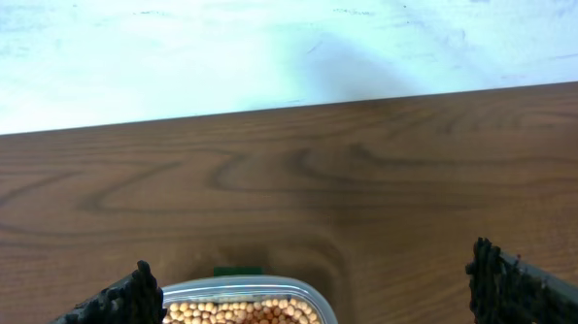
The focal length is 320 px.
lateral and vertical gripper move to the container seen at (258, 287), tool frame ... 0.034 metres left and 0.105 metres down
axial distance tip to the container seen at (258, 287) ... 0.106 metres
